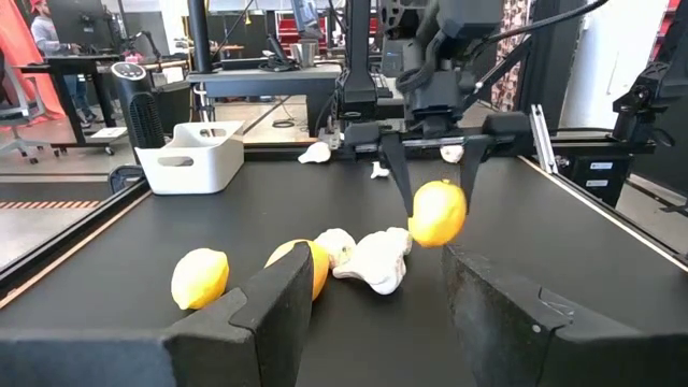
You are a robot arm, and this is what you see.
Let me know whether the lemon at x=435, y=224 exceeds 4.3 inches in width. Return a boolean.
false
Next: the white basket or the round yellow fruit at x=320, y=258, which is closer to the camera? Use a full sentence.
The nearer to the camera, of the white basket and the round yellow fruit at x=320, y=258, is the round yellow fruit.
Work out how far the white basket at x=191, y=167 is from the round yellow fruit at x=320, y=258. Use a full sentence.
The distance from the white basket at x=191, y=167 to the round yellow fruit at x=320, y=258 is 13.8 inches.
